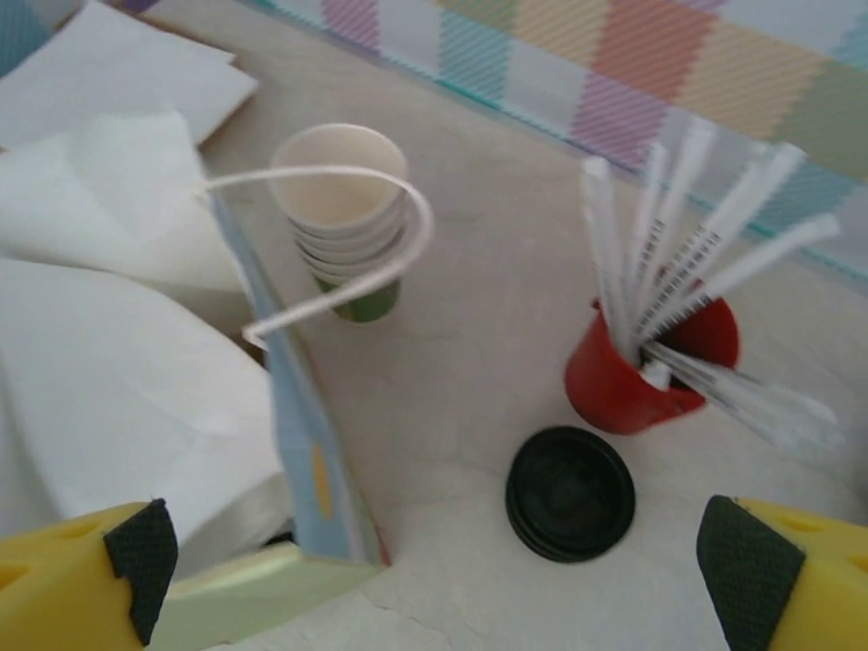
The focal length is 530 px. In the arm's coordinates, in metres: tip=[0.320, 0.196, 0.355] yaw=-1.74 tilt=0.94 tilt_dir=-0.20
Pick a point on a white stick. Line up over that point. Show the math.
White stick: pixel (823, 227)
Where the gripper would land: (417, 584)
Offset right in the image ≈ 0.246 m
Offset up in the image ≈ 0.191 m
Image right, in the arm's axes = (cos(yaw), sin(yaw)) = (cos(-1.74), sin(-1.74)) = (-0.168, -0.986)
Image up, in the arm's axes = (-sin(yaw), cos(yaw)) = (0.986, -0.168)
Move = offset right × image right + offset up × image up = 0.246 × (-0.168, -0.986) + 0.191 × (0.986, -0.168) = (0.147, -0.275) m
Target = tip + move = (0.320, 0.196) + (0.147, -0.275) = (0.467, -0.079) m
Length of the move = √(0.147² + (-0.275)²) = 0.312 m
Already lined up (within 0.02 m)? 0.312 ≥ 0.02, so no
